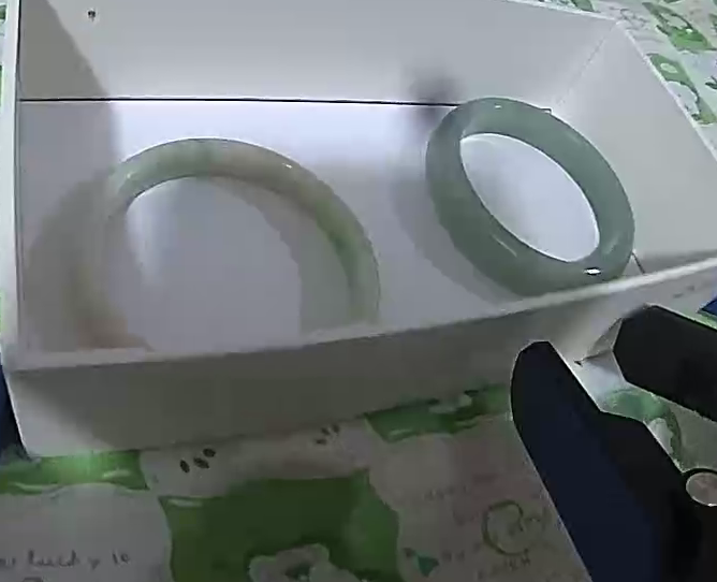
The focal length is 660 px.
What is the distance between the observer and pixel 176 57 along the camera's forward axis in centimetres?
15.3

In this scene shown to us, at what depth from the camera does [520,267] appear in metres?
0.17

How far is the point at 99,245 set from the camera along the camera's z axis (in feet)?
0.45

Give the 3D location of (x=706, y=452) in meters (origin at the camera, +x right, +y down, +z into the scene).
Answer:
(0.104, 0.051, 0.174)

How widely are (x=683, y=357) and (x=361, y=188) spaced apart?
0.09 meters

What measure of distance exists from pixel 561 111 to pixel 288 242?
4.68 inches

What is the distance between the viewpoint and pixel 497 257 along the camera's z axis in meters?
0.17

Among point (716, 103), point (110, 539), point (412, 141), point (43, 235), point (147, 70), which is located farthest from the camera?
point (716, 103)

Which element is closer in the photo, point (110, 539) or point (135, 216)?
point (110, 539)

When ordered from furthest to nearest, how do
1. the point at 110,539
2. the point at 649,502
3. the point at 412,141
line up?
the point at 412,141, the point at 110,539, the point at 649,502

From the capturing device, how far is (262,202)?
0.16 metres

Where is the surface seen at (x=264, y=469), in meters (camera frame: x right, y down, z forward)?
(-0.018, 0.036, 0.128)

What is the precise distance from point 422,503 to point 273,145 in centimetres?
9.8

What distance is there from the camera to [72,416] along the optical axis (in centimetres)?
9.8

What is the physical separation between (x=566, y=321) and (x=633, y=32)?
0.23 metres

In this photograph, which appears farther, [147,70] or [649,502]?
[147,70]

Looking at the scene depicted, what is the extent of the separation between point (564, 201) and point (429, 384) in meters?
0.10

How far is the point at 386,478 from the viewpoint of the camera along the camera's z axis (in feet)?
0.45

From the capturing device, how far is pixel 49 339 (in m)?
0.12

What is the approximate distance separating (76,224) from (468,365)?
0.296 feet

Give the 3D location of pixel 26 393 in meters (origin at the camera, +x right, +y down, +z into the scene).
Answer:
(-0.047, 0.016, 0.086)

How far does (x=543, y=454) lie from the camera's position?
0.11 m

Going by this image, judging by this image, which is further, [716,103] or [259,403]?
[716,103]
